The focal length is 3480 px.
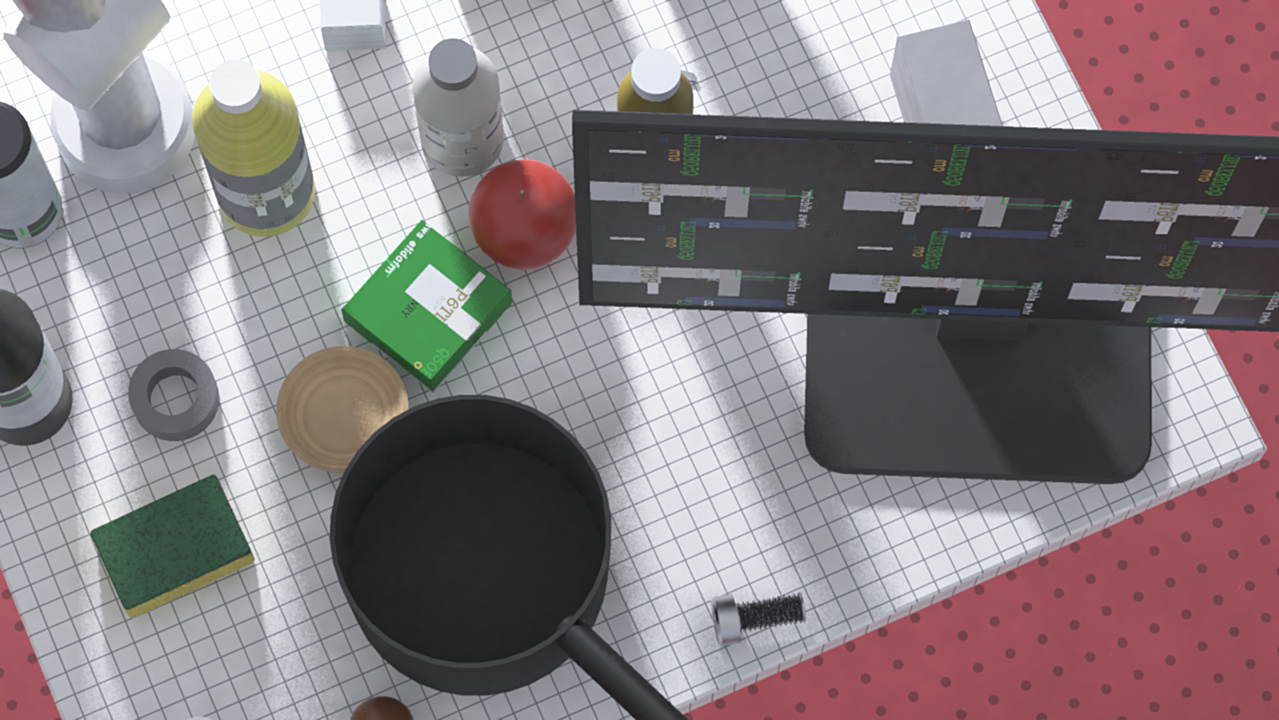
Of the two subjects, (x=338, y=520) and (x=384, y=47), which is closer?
(x=338, y=520)

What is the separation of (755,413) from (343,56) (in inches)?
14.29

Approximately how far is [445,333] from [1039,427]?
1.248 feet

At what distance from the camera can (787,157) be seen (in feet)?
6.209

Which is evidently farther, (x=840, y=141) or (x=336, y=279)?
(x=336, y=279)

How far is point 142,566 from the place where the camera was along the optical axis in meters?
2.155

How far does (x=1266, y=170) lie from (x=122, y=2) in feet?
2.248

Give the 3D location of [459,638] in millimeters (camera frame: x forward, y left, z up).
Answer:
(2169, 112, -173)

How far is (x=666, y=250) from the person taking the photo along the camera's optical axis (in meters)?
2.049

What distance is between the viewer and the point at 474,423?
2166mm

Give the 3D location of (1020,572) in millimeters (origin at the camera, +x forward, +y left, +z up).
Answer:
(2998, -327, -183)

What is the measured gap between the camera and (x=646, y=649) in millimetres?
2172

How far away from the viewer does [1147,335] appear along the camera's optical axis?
2.223 meters

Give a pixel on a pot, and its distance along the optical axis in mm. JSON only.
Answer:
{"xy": [480, 551], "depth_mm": 2185}

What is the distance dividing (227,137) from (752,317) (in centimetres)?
36.2

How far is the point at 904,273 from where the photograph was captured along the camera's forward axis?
2.072 metres

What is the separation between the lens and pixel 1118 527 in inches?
118.49
